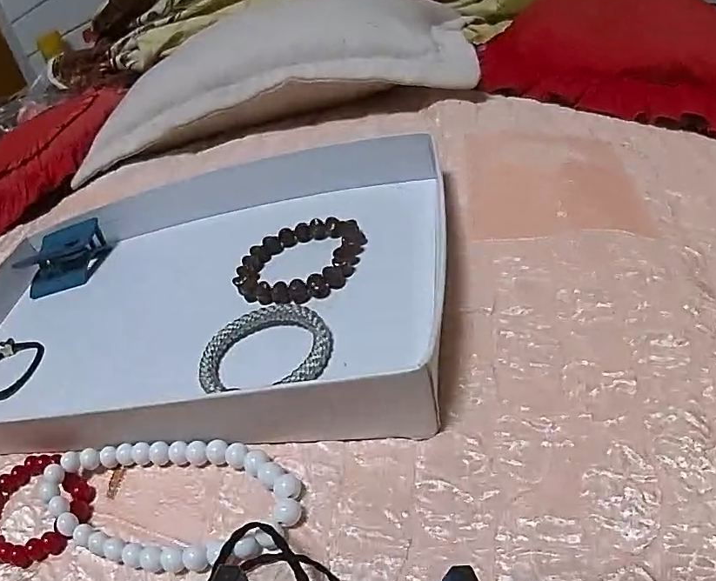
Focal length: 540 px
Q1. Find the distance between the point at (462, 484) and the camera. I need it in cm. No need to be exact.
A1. Approx. 17 centimeters.

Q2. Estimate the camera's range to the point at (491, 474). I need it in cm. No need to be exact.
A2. Approx. 17 centimeters.

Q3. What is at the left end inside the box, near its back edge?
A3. A blue hair clip

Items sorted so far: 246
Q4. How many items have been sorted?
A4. 246 items

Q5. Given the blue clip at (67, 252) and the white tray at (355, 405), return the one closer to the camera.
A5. The white tray.

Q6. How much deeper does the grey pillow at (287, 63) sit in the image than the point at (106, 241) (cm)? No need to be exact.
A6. Approx. 7 centimeters.

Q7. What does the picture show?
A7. A shallow white box holding bracelets and a blue clip sits on a pink quilted cover, with beaded jewelry in front and pillows behind.

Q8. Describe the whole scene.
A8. A shiny pink quilted cover is spread out with red and off-white pillows at the back. On it is an open white box containing a dark beaded bracelet, a silvery woven bangle, a blue clip and a black cord item. White and red strings of beads lie in front of the box.

